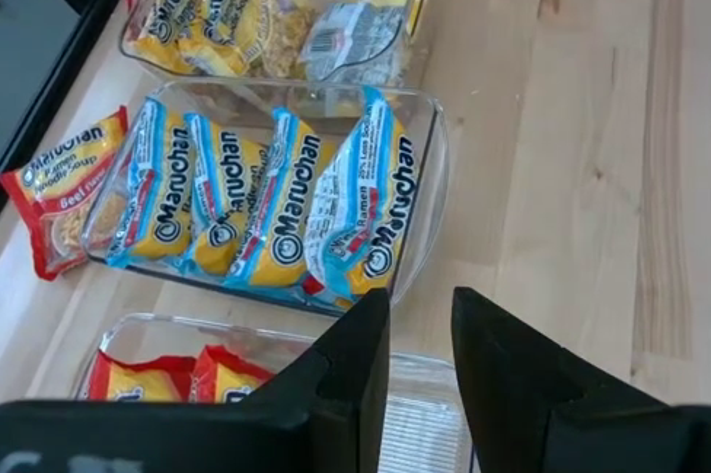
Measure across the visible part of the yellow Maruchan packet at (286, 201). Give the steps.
Real span ≈ 11.8 cm
Edges: (262, 285), (308, 126)
Apparent span = √((308 − 262)² + (285 − 126)²) = 166 px
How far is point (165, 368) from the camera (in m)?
0.307
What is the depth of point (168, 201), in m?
0.338
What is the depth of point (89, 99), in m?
0.546
